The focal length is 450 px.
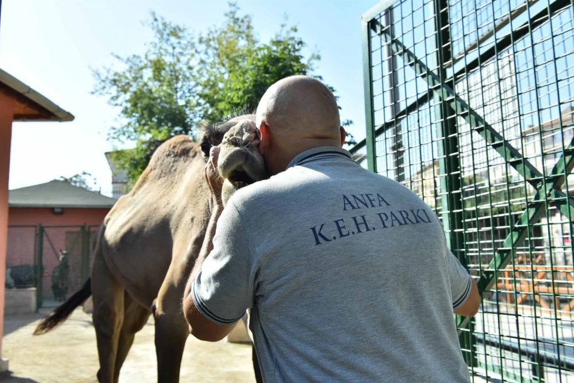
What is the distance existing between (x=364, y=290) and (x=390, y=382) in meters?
0.23

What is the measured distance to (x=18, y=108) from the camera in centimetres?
675

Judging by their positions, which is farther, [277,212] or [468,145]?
[468,145]

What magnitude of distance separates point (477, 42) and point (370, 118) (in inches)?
34.7

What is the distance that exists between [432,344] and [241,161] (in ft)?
2.58

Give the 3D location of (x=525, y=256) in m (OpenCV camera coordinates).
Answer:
(1.79, 0.49, 3.41)

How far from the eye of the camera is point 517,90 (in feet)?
7.56

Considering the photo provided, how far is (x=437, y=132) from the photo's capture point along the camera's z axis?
2971 millimetres

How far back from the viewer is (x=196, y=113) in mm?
18964

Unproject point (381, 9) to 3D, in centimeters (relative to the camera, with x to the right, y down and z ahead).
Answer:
(66, -127, 317)

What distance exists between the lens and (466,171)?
9.54ft

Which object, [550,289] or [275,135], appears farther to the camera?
[550,289]

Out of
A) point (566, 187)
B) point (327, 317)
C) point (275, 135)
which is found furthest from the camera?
point (566, 187)

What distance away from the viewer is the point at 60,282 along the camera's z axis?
570 inches

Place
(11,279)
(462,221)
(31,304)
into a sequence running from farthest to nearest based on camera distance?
(11,279) > (31,304) > (462,221)

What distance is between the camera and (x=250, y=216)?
47.6 inches

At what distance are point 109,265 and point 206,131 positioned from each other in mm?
2260

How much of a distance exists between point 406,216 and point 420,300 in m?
0.24

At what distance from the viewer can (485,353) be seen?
2.46 m

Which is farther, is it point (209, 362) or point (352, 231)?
point (209, 362)

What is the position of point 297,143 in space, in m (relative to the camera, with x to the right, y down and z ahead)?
(0.03, -0.15, 1.43)

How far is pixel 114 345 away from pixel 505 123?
380cm

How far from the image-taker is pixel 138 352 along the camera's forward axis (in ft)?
22.9
